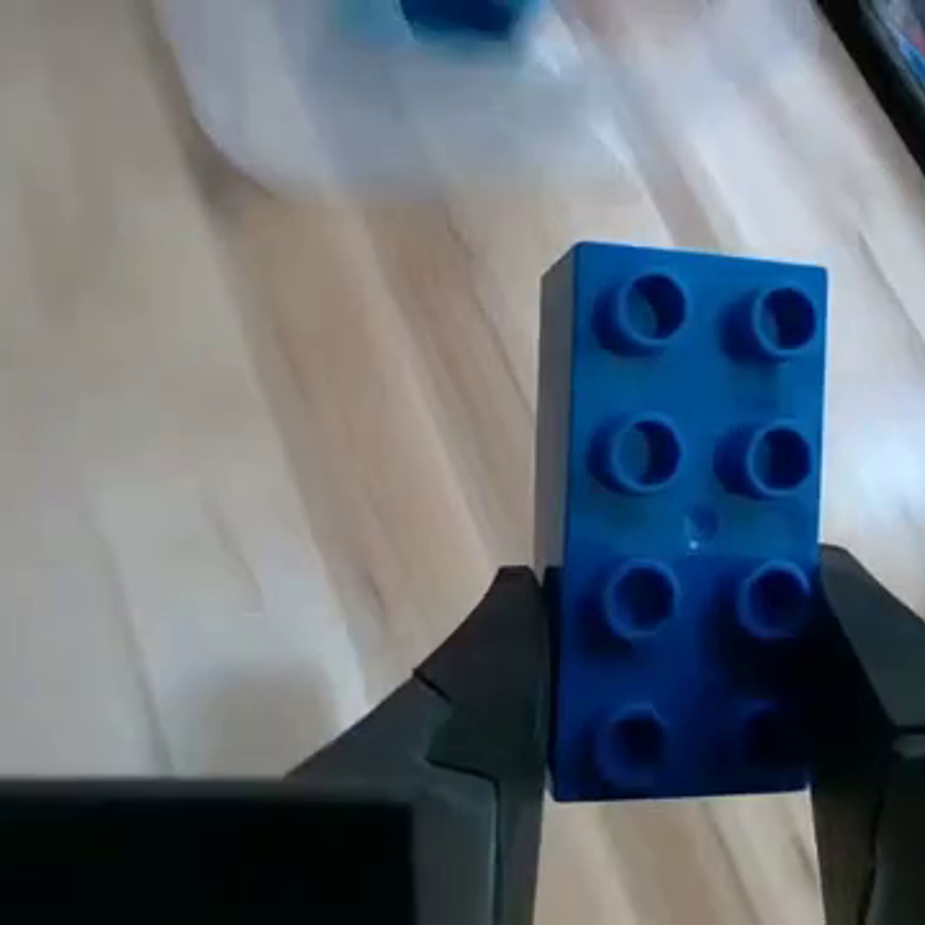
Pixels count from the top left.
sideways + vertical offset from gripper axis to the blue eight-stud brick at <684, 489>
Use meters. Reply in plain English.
Relative to where the gripper currently aims, the blue eight-stud brick at <684, 489> lies 0.005 meters right and 0.021 meters up.
